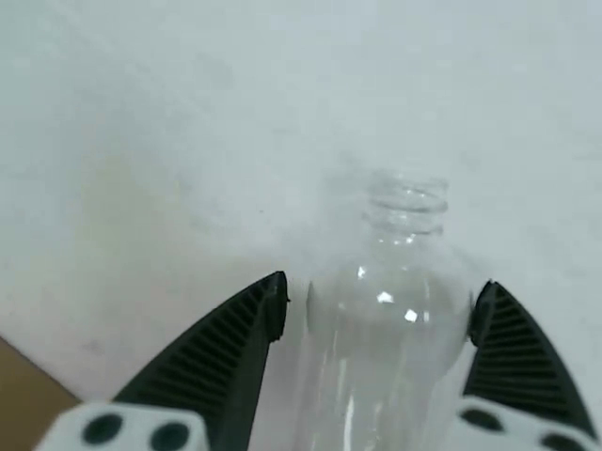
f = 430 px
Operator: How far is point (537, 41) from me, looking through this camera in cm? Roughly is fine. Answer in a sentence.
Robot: Seen from the camera, point (537, 41) lies at a depth of 11 cm.
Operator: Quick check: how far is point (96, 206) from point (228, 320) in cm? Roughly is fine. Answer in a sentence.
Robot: The vector from point (96, 206) to point (228, 320) has a length of 7 cm.
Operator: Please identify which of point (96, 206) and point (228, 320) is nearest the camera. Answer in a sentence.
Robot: The nearer to the camera, of point (96, 206) and point (228, 320), is point (228, 320).
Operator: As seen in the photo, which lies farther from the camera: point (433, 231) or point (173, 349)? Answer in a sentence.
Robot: Between point (433, 231) and point (173, 349), the more distant from the lens is point (433, 231).
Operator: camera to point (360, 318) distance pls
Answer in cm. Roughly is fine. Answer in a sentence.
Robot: The camera sees point (360, 318) at a depth of 13 cm.
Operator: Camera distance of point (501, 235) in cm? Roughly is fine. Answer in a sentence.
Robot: Along the camera's viewing axis, point (501, 235) is 12 cm out.
